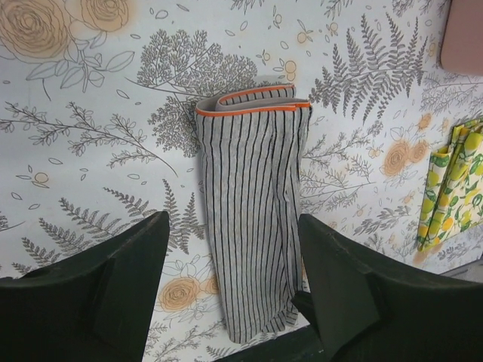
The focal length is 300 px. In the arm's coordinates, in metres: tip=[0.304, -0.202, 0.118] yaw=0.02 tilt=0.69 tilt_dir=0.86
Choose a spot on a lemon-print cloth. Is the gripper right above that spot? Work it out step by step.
Lemon-print cloth: at (451, 209)
Spot straight below the gripper: (173, 164)
Offset right in the picture ≈ 0.404 m
Offset up in the picture ≈ -0.123 m
Picture right, in the arm's axes = (cos(yaw), sin(yaw)) = (cos(0.02), sin(0.02)) = (1.000, 0.020)
Picture up, in the arm's axes = (-sin(yaw), cos(yaw)) = (-0.020, 1.000)
Move = offset right × picture right + offset up × picture up = 0.404 × (1.000, 0.020) + (-0.123) × (-0.020, 1.000) = (0.406, -0.115) m
Target = tip + move = (0.304, -0.202) + (0.406, -0.115) = (0.710, -0.317) m
Length of the move = √(0.406² + (-0.115)²) = 0.422 m
Lined up (within 0.02 m)? 0.422 ≥ 0.02, so no
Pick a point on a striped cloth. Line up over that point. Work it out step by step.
Striped cloth: at (252, 131)
Spot straight below the gripper: (173, 164)
Offset right in the picture ≈ 0.057 m
Offset up in the picture ≈ 0.025 m
Picture right, in the arm's axes = (cos(yaw), sin(yaw)) = (cos(0.02), sin(0.02)) = (1.000, 0.020)
Picture up, in the arm's axes = (-sin(yaw), cos(yaw)) = (-0.020, 1.000)
Move = offset right × picture right + offset up × picture up = 0.057 × (1.000, 0.020) + 0.025 × (-0.020, 1.000) = (0.057, 0.026) m
Target = tip + move = (0.304, -0.202) + (0.057, 0.026) = (0.361, -0.176) m
Length of the move = √(0.057² + 0.026²) = 0.063 m
Lined up already (within 0.02 m)? 0.063 ≥ 0.02, so no
